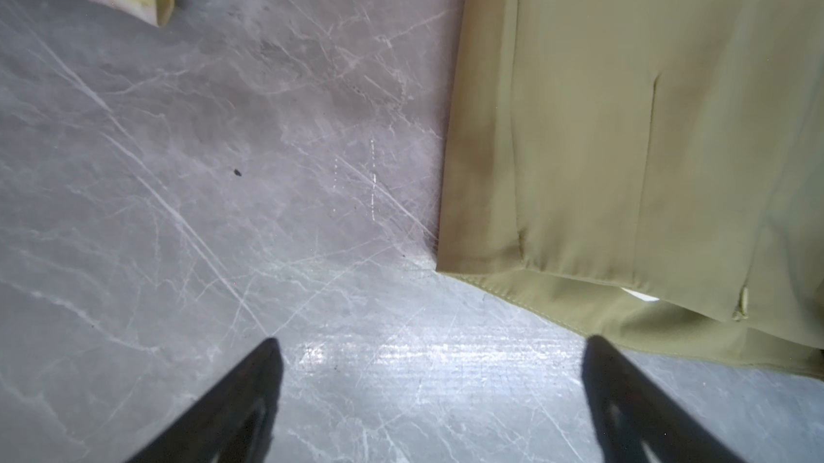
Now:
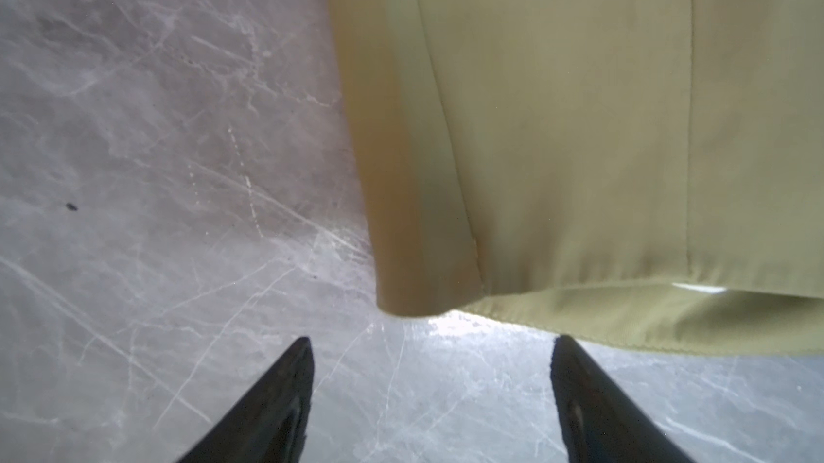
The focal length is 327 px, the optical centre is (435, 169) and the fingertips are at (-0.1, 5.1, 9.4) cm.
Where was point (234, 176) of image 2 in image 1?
[366, 173]
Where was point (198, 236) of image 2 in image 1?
[327, 211]
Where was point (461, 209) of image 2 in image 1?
[514, 211]
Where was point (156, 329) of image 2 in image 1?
[271, 279]
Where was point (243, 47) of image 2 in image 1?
[396, 90]
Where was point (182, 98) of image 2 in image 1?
[345, 113]
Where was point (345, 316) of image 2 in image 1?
[418, 289]
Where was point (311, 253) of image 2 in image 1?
[406, 238]
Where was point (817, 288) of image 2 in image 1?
[698, 307]
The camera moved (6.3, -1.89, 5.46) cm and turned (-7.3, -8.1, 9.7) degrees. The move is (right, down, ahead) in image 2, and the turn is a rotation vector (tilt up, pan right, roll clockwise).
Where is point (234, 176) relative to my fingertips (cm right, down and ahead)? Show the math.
In image 1: (366, 173)
Lens distortion: small
Corrected for the turn = (366, 173) rotated by (7.3, 8.1, -9.7) degrees = (411, 139)
Parallax in x = 411 - 234 = 177 px
Pixels from centre = 411 - 435 = -24 px
Depth = (focal length * move right - pixels from centre * move ahead) / parallax = (327 * 6.3 - (-24) * 5.46) / 177 = (2060.1 - (-131.04)) / 177 = 2191.14 / 177 = 12.4 cm
Right of the camera = (x - centre x) * depth / focal length = (234 - 435) * 12.4 / 327 = -7.6 cm
Down from the camera = (y - centre y) * depth / focal length = (176 - 169) * 12.4 / 327 = 0.3 cm
Offset = (right, down, depth) - fingertips = (-7.6, 0.3, 12.4) - (-0.1, 5.1, 9.4) = (-7.5, -4.8, 3.0) cm
Between the fingers? no
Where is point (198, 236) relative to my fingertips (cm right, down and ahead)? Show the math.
In image 1: (327, 211)
Lens distortion: small
Corrected for the turn = (327, 211) rotated by (7.3, 8.1, -9.7) degrees = (382, 181)
Parallax in x = 382 - 198 = 184 px
Pixels from centre = 382 - 435 = -53 px
Depth = (focal length * move right - pixels from centre * move ahead) / parallax = (327 * 6.3 - (-53) * 5.46) / 184 = (2060.1 - (-289.38)) / 184 = 2349.48 / 184 = 12.8 cm
Right of the camera = (x - centre x) * depth / focal length = (198 - 435) * 12.8 / 327 = -9.3 cm
Down from the camera = (y - centre y) * depth / focal length = (236 - 169) * 12.8 / 327 = 2.6 cm
Offset = (right, down, depth) - fingertips = (-9.3, 2.6, 12.8) - (-0.1, 5.1, 9.4) = (-9.2, -2.5, 3.4) cm
Between the fingers? no
